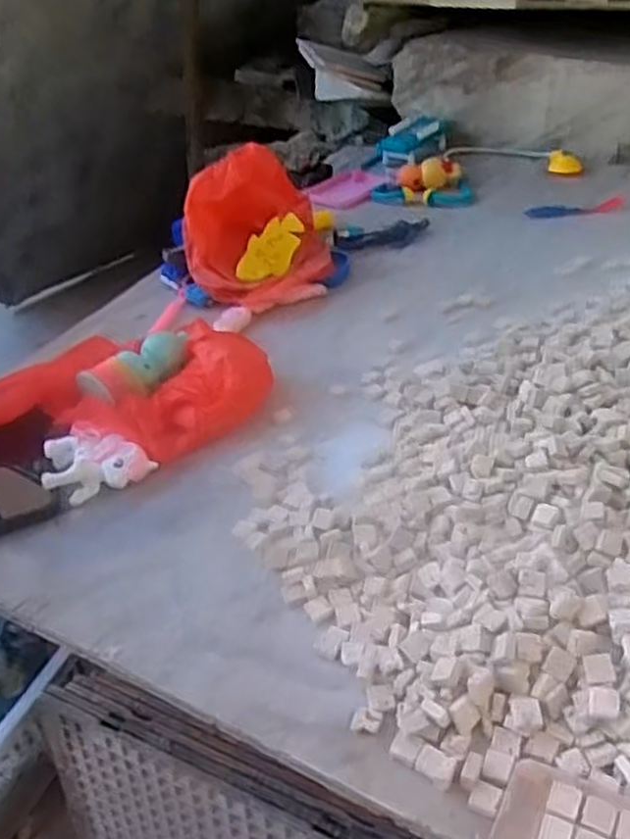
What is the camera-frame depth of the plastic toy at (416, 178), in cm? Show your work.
Opposite edges: (369, 194), (473, 194)
True size across the view ≈ 14.6 cm
Apparent size = 473 - 369 = 104 px
Focal length ≈ 770 px
Depth = focal length × true size / apparent size = 770 × 14.6 / 104 = 108.1 cm
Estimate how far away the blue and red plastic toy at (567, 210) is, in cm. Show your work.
Opposite edges: (524, 215), (624, 203)
True size across the view ≈ 12.9 cm
Apparent size = √((624 - 524)² + (215 - 203)²) = 101 px
Depth = focal length × true size / apparent size = 770 × 12.9 / 101 = 98.3 cm
